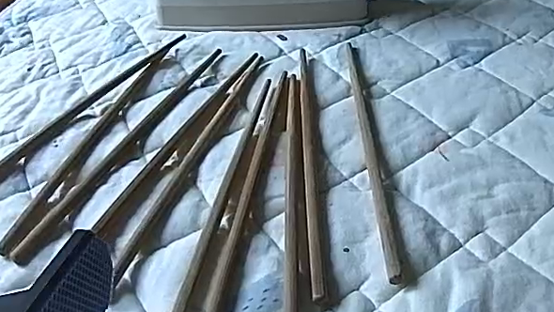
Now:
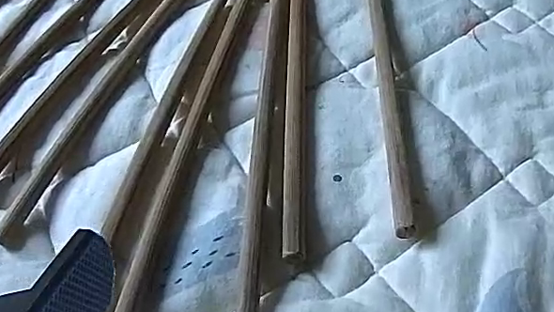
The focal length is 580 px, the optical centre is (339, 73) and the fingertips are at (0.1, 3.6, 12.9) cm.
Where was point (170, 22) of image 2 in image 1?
[211, 146]
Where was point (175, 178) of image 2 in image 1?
[230, 254]
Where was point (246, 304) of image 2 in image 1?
out of view
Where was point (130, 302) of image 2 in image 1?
out of view
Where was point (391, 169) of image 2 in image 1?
[383, 242]
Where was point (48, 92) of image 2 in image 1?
[122, 197]
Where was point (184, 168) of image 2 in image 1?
[236, 248]
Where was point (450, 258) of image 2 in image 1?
[426, 296]
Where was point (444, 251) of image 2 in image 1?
[423, 292]
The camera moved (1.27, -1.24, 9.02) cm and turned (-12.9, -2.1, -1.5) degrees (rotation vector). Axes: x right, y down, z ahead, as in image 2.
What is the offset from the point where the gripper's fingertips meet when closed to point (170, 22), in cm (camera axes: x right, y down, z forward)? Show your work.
Same point in image 1: (211, 146)
Lens distortion: small
Without the rotation = (211, 146) rotated by (12.9, 2.1, 1.5) degrees = (233, 12)
Shift in x = 233 - 170 = 63 px
Pixels from centre = 233 - 339 = -106 px
Depth = (focal length · move right - pixels from centre · move ahead) / shift = (580 · 1.27 - (-106) · 9.02) / 63 = (736.6 - (-956.12)) / 63 = 1692.72 / 63 = 26.9 cm
Right of the camera ≈ -8.1 cm
Down from the camera ≈ -2.5 cm
From the fingertips = (right, down, depth) - fingertips = (-8.1, -2.5, 26.9) - (0.1, 3.6, 12.9) = (-8.2, -6.1, 14.0) cm
Is that point where the fingertips would close? no
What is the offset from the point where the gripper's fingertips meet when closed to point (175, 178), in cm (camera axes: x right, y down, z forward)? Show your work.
Same point in image 1: (230, 254)
Lens distortion: small
Without the rotation = (230, 254) rotated by (12.9, 2.1, 1.5) degrees = (253, 115)
Shift in x = 253 - 175 = 78 px
Pixels from centre = 253 - 339 = -86 px
Depth = (focal length · move right - pixels from centre · move ahead) / shift = (580 · 1.27 - (-86) · 9.02) / 78 = (736.6 - (-775.72)) / 78 = 1512.32 / 78 = 19.4 cm
Right of the camera ≈ -5.7 cm
Down from the camera ≈ 3.6 cm
From the fingertips = (right, down, depth) - fingertips = (-5.7, 3.6, 19.4) - (0.1, 3.6, 12.9) = (-5.8, 0.0, 6.5) cm
Is that point where the fingertips would close? no
